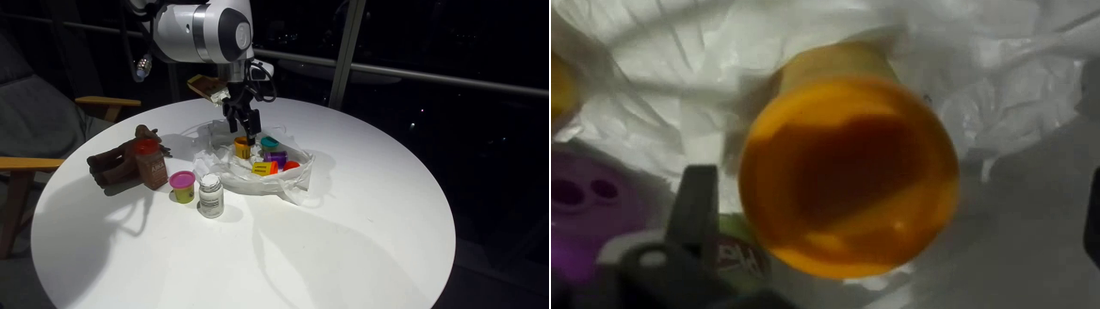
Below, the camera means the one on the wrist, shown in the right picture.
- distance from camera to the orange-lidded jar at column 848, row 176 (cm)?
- 16.1 cm.
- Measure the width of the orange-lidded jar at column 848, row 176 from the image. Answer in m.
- 0.051 m.
